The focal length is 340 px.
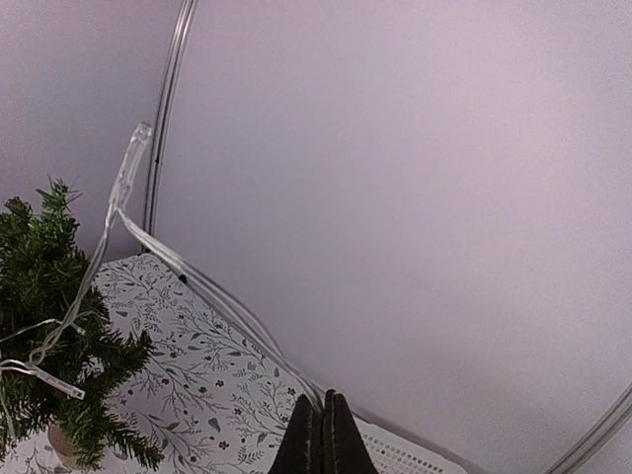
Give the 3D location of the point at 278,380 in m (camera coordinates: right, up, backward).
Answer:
(-0.080, -0.306, -0.659)

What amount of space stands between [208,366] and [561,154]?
726mm

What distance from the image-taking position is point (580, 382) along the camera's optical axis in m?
0.39

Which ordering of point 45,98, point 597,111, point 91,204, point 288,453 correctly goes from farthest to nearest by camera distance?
point 91,204, point 45,98, point 597,111, point 288,453

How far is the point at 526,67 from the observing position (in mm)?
368

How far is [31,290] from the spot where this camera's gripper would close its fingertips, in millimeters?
264

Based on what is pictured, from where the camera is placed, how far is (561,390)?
1.326 feet

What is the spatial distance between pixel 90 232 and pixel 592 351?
1152 millimetres

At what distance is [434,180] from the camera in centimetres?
48.1

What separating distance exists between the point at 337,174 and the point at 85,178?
0.65 meters

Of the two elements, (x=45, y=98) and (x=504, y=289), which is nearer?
(x=504, y=289)

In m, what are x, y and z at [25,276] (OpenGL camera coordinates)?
(-0.245, -0.035, -0.207)

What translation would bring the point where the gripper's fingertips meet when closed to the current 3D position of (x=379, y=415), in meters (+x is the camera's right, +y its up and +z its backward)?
(0.125, -0.314, -0.516)

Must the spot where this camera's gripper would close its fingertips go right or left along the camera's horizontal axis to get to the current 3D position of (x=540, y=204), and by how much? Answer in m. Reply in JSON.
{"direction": "right", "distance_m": 0.311}

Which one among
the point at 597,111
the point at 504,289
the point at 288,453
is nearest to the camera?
the point at 288,453

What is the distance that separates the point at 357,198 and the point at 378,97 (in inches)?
6.80

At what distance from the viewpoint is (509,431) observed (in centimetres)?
46.1

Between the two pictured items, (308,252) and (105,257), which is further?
(105,257)

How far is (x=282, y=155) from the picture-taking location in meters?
0.63

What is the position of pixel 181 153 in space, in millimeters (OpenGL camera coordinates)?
(-356, 213, -817)

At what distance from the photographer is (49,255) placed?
227 mm

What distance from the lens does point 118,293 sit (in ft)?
2.39

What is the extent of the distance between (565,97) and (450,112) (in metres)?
0.17

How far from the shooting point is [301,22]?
1.816 ft

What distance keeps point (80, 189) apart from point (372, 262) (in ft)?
2.45

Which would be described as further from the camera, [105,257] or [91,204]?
[105,257]

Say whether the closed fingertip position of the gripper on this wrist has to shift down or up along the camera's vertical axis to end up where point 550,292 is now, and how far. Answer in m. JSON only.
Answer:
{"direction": "down", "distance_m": 0.032}
